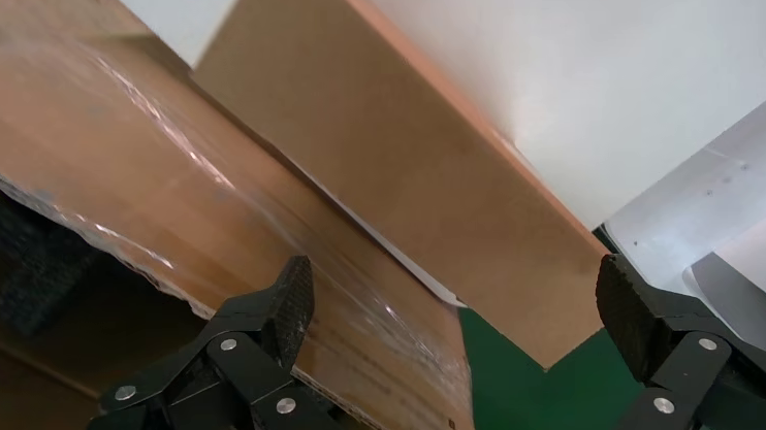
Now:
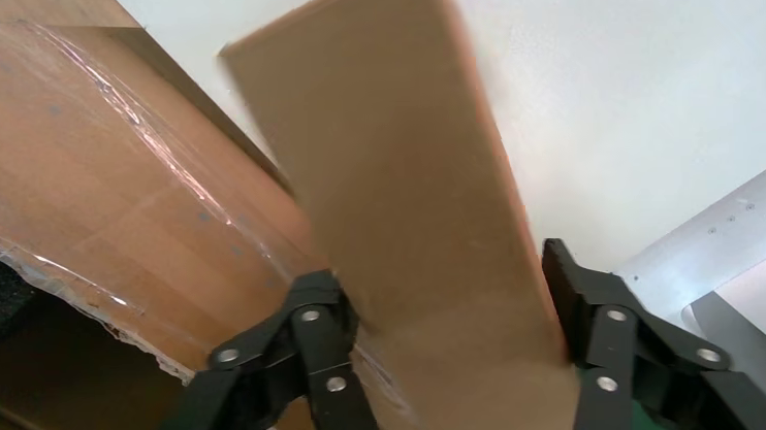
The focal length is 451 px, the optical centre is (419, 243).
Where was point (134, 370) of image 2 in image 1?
[168, 344]
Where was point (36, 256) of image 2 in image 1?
[94, 224]
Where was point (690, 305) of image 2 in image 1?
[690, 267]
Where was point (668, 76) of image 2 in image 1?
[633, 45]
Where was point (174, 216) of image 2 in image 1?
[195, 194]
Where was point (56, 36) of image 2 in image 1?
[86, 48]
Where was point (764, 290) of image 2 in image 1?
[762, 248]
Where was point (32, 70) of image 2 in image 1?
[72, 78]
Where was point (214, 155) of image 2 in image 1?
[225, 142]
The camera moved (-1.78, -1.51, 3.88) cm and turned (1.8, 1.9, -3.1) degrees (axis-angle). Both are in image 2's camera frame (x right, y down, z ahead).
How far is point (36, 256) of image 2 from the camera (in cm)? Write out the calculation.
Match in image 1: (94, 224)
Lens distortion: small
Without the rotation = (94, 224) rotated by (-1.8, -1.9, 3.1) degrees = (72, 220)
Parallax in x = 72 - 36 = 36 px
Pixels from centre = 72 - 419 = -347 px
Depth = (focal length * move right - pixels from centre * move ahead) / parallax = (451 * (-1.78) - (-347) * 3.88) / 36 = (-802.78 - (-1346.36)) / 36 = 543.58 / 36 = 15.1 cm
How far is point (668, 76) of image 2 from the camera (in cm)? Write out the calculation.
Match in image 1: (633, 45)
Lens distortion: small
Without the rotation = (633, 45) rotated by (-1.8, -1.9, 3.1) degrees = (622, 76)
Parallax in x = 622 - 668 = -46 px
Pixels from centre = 622 - 419 = 203 px
Depth = (focal length * move right - pixels from centre * move ahead) / parallax = (451 * (-1.78) - 203 * 3.88) / (-46) = (-802.78 - 787.64) / (-46) = -1590.42 / (-46) = 34.6 cm
